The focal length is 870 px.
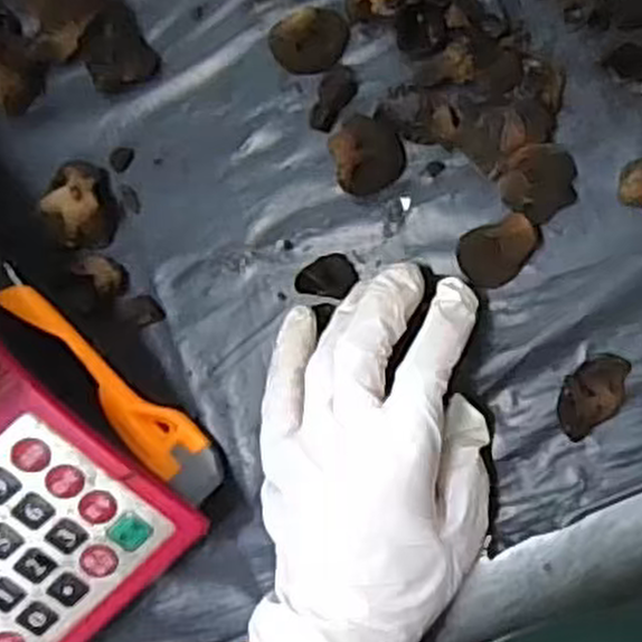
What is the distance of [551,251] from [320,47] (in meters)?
0.145

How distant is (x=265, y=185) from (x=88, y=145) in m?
0.096

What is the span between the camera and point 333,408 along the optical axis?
0.357m

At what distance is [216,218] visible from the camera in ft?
1.401

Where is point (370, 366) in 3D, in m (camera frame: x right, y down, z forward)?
(0.020, 0.018, 0.351)

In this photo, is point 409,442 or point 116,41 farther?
point 116,41

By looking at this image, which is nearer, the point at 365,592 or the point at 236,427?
the point at 365,592

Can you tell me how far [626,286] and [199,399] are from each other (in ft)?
0.671

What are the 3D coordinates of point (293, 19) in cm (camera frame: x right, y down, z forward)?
(-1.3, -14.4, 41.2)

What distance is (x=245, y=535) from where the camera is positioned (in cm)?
42.2

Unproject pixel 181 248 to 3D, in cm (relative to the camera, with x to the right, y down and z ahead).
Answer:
(-6.6, -3.6, 43.3)

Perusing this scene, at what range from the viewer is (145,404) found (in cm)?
42.9

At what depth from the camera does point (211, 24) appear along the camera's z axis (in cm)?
43.2

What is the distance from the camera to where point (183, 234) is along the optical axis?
0.433m

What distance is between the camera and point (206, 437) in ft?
1.377

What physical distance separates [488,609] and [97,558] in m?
0.167

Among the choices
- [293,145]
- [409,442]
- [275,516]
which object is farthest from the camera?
[293,145]

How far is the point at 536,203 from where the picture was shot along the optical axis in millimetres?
371

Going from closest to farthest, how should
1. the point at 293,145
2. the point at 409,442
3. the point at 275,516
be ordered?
the point at 409,442 < the point at 275,516 < the point at 293,145

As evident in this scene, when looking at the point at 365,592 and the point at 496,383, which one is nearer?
the point at 365,592

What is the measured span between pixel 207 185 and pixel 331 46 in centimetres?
8.9

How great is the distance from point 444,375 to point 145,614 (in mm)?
190

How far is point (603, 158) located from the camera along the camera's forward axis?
1.231ft
